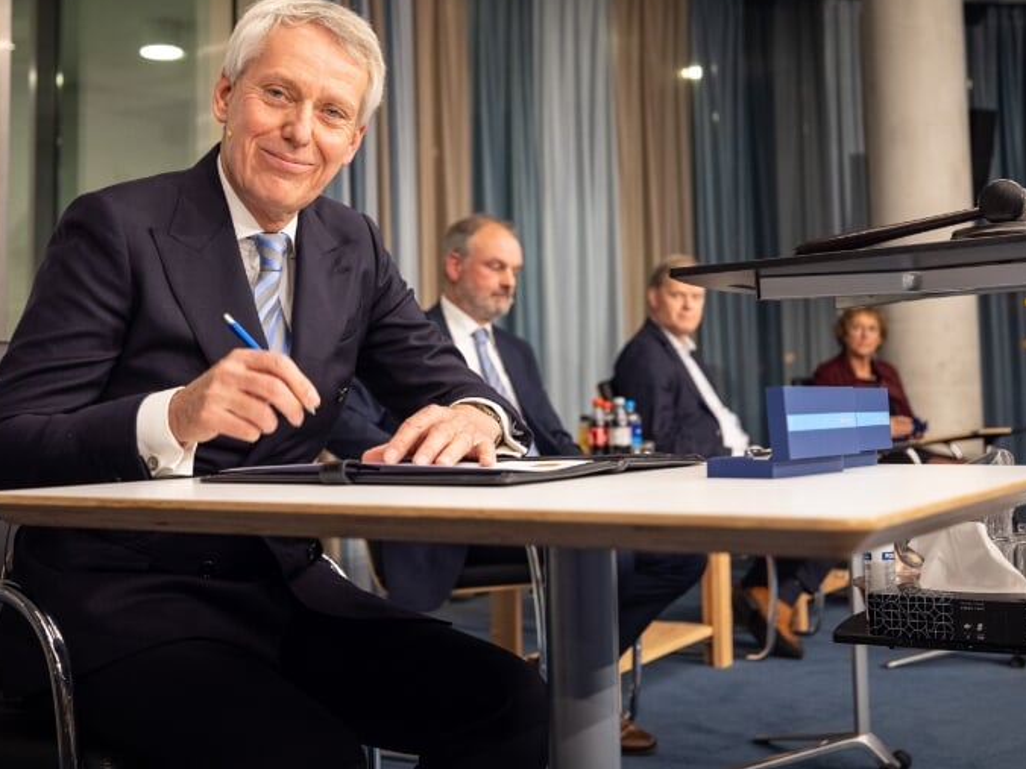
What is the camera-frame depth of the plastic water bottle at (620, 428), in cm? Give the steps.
Edge pixels: (620, 396), (620, 453)
Actual size across the view ~ 17.2 cm
Apparent size = 453 - 396 = 57 px
Focal length ~ 1410 px
Depth = focal length * actual size / apparent size = 1410 * 17.2 / 57 = 425.5 cm
